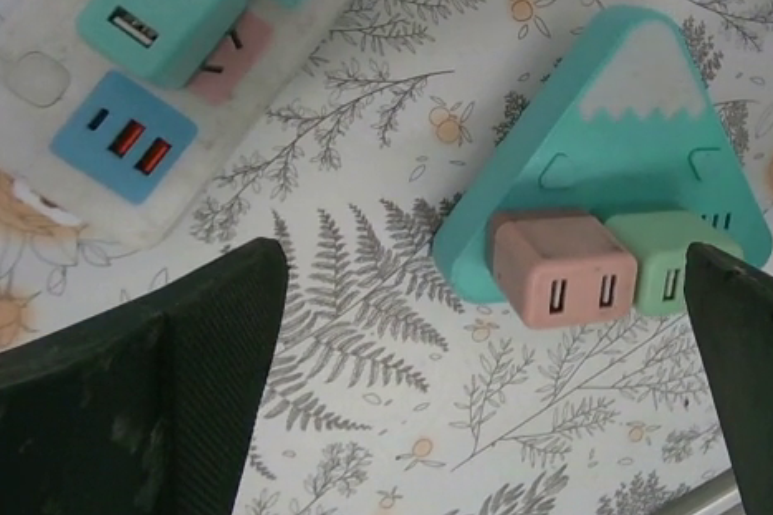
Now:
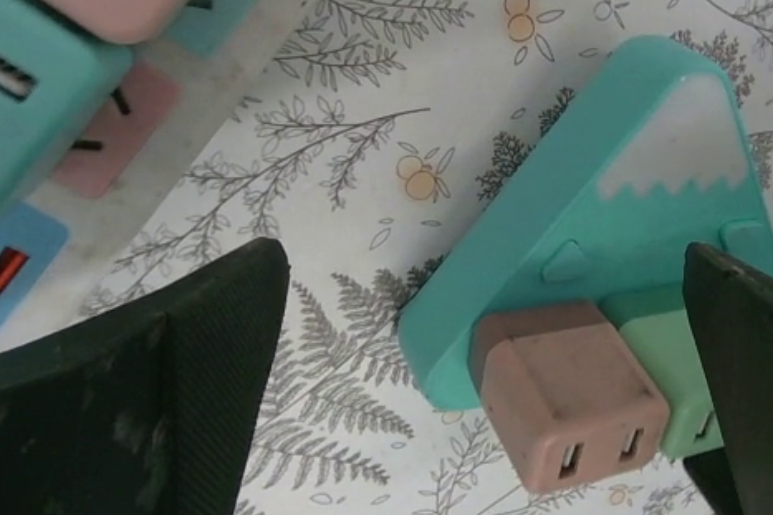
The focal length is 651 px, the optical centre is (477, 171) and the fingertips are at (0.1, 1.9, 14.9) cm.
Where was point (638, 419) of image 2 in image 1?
[610, 266]
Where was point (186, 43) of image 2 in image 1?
out of view
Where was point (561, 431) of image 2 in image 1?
[547, 265]
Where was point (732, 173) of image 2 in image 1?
[691, 104]
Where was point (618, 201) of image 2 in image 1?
[597, 122]
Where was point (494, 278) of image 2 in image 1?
[503, 187]
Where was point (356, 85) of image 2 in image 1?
[398, 51]
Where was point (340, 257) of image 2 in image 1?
[386, 186]
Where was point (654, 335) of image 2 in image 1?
[631, 224]
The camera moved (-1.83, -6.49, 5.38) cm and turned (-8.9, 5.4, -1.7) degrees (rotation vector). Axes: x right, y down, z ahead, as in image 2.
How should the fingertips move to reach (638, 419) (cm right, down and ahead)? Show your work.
In image 1: (610, 266)
Lens distortion: small
Corrected for the turn = (610, 266) rotated by (8.9, -5.4, 1.7) degrees = (545, 166)
Shift in y = 166 - 419 = -253 px
Pixels from centre = 166 - 171 = -5 px
Depth = (focal length * move down - pixels from centre * move ahead) / shift = (651 * (-6.49) - (-5) * 5.38) / (-253) = (-4224.99 - (-26.9)) / (-253) = -4198.09 / (-253) = 16.6 cm
Right of the camera = (x - centre x) * depth / focal length = (638 - 477) * 16.6 / 651 = 4.1 cm
Down from the camera = (y - centre y) * depth / focal length = (419 - 171) * 16.6 / 651 = 6.3 cm
From the fingertips = (right, down, depth) - fingertips = (4.1, 6.3, 16.6) - (0.1, 1.9, 14.9) = (4.0, 4.4, 1.7) cm
If I closed now, would that point be between the fingertips? no
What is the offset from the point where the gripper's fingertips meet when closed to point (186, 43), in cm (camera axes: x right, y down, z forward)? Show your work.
In image 1: out of view, so can't triangulate
Depth ~ 15.2 cm
Right of the camera = (x - centre x) * depth / focal length = (186 - 477) * 15.2 / 651 = -6.8 cm
Down from the camera = (y - centre y) * depth / focal length = (43 - 171) * 15.2 / 651 = -3.0 cm
From the fingertips = (right, down, depth) - fingertips = (-6.8, -3.0, 15.2) - (0.1, 1.9, 14.9) = (-6.9, -4.9, 0.3) cm
If I closed now, would that point be between the fingertips? no
